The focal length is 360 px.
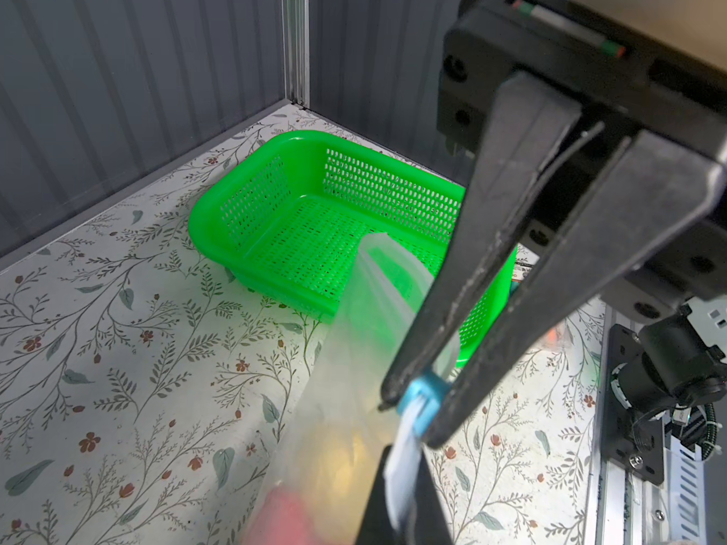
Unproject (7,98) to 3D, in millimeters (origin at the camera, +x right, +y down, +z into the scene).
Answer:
(-392, -183, 439)

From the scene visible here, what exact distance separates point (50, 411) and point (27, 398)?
29mm

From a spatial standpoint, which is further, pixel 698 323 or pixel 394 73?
pixel 394 73

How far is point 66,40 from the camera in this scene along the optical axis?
45.5 cm

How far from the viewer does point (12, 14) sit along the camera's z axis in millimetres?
408

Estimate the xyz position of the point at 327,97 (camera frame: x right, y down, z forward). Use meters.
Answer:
(-0.077, -0.367, 0.809)

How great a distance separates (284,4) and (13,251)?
57.1 cm

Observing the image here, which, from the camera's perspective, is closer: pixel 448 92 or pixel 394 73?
pixel 448 92

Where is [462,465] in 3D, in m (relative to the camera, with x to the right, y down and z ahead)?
(0.109, 0.194, 0.391)

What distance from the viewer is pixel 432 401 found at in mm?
83

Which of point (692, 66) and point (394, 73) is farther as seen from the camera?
point (394, 73)

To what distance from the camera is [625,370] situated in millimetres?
435

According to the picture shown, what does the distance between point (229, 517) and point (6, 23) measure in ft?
1.701

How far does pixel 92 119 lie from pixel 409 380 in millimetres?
613

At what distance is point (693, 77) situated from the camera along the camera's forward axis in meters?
0.074

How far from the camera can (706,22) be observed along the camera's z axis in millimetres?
69

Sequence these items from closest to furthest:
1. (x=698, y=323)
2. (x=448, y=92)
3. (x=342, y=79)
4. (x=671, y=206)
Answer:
(x=671, y=206) < (x=448, y=92) < (x=698, y=323) < (x=342, y=79)

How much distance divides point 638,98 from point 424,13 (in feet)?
2.106

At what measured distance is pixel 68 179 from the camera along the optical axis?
53.4cm

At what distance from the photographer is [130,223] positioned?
54.0 centimetres

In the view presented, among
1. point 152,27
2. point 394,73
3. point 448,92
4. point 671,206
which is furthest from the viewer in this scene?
point 394,73

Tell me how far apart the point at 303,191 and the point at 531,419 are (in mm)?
453

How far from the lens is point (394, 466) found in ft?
0.266
